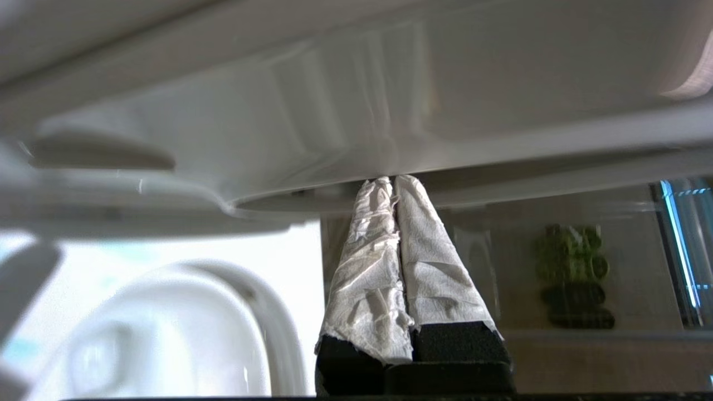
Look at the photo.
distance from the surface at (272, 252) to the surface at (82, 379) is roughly 26.8 cm
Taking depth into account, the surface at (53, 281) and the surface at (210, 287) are 19.8 cm apart.
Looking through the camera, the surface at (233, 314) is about 48.4 cm away.
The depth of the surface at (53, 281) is 27.2 cm.
